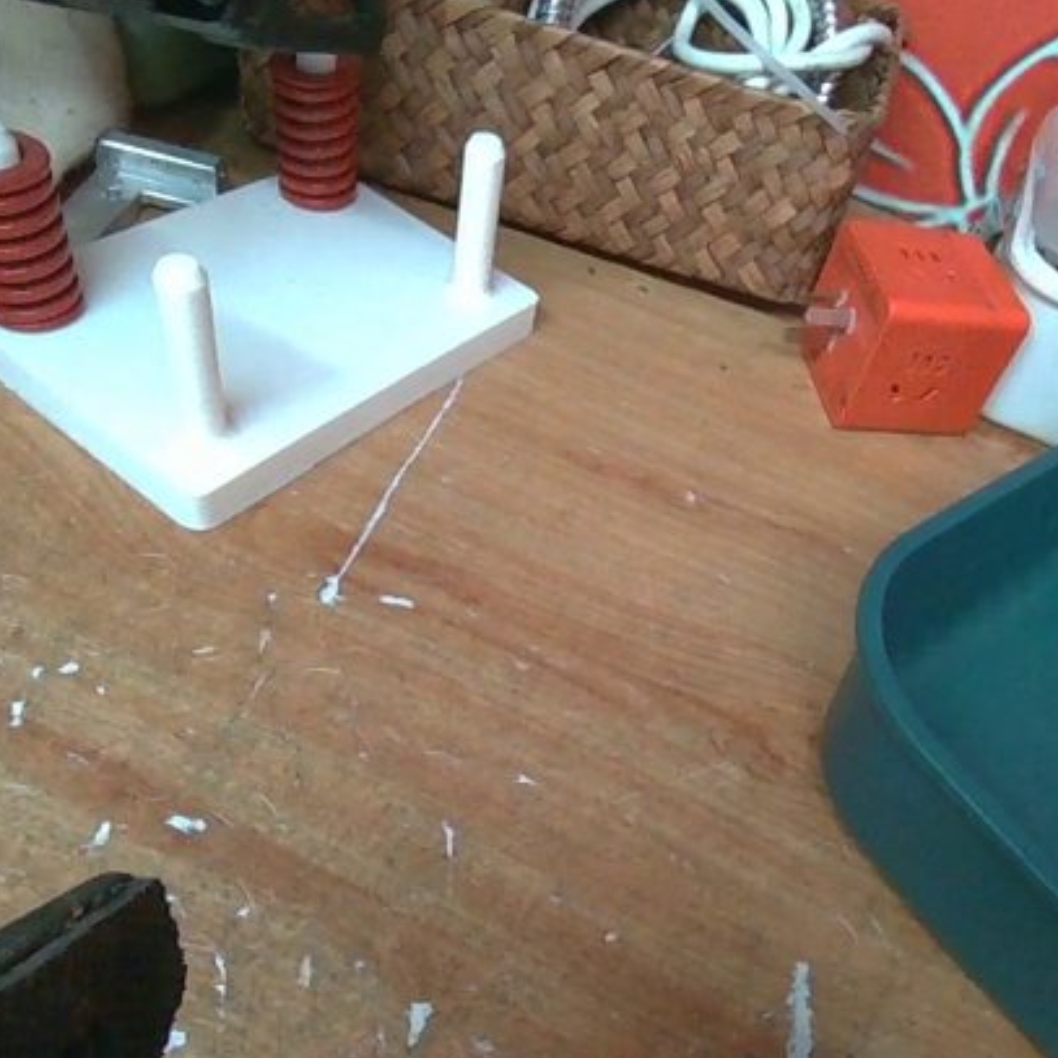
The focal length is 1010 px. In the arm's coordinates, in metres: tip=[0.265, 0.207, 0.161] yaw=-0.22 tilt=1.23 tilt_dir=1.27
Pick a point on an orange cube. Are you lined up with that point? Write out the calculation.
Orange cube: pixel (913, 334)
Going straight down, the gripper lands: below the image
Offset right in the image ≈ 0.115 m
Offset up in the image ≈ 0.269 m
Image right, in the arm's axes = (cos(yaw), sin(yaw)) = (cos(-0.22), sin(-0.22)) = (0.976, -0.218)
Image up, in the arm's axes = (-sin(yaw), cos(yaw)) = (0.218, 0.976)
Move = offset right × image right + offset up × image up = 0.115 × (0.976, -0.218) + 0.269 × (0.218, 0.976) = (0.171, 0.237) m
New position = tip + move = (0.265, 0.207) + (0.171, 0.237) = (0.436, 0.444) m
Length of the move = √(0.171² + 0.237²) = 0.292 m
Lined up (within 0.02 m)? 0.292 ≥ 0.02, so no
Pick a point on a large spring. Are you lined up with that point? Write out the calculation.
Large spring: pixel (6, 204)
Going straight down, the gripper lands: below the image
Offset right in the image ≈ -0.170 m
Offset up in the image ≈ 0.225 m
Image right, in the arm's axes = (cos(yaw), sin(yaw)) = (cos(-0.22), sin(-0.22)) = (0.976, -0.218)
Image up, in the arm's axes = (-sin(yaw), cos(yaw)) = (0.218, 0.976)
Move = offset right × image right + offset up × image up = -0.170 × (0.976, -0.218) + 0.225 × (0.218, 0.976) = (-0.117, 0.257) m
New position = tip + move = (0.265, 0.207) + (-0.117, 0.257) = (0.148, 0.464) m
Length of the move = √((-0.117)² + 0.257²) = 0.282 m
Lined up (within 0.02 m)? 0.282 ≥ 0.02, so no
